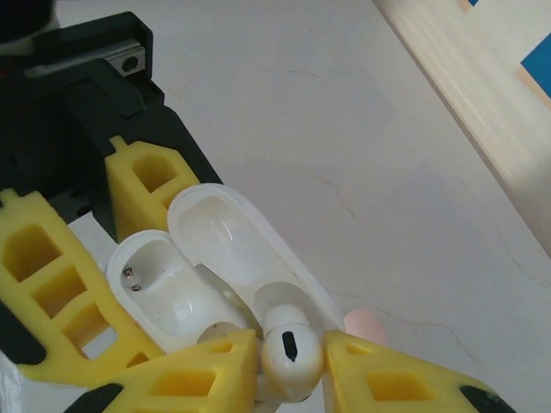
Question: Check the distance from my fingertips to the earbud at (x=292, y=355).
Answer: Looks like 1.6 centimeters.

